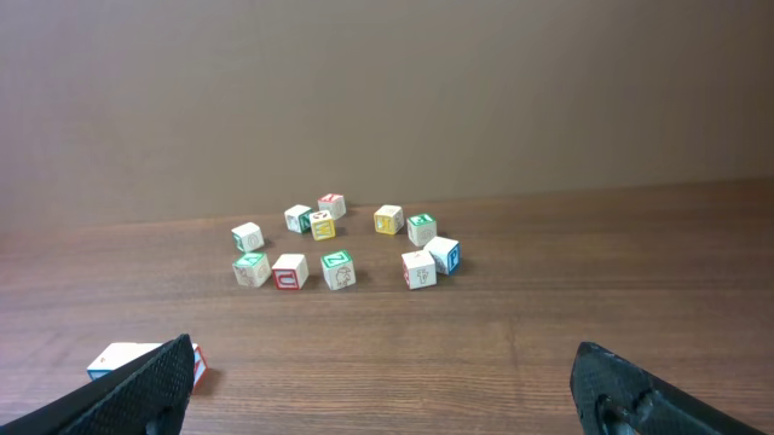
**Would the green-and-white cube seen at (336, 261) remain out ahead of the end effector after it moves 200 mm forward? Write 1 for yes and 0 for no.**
1

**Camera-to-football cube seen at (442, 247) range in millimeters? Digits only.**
440

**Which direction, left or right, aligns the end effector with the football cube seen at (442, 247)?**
right

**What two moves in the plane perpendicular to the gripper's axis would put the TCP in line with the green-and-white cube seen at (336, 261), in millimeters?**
left 54, then down 158

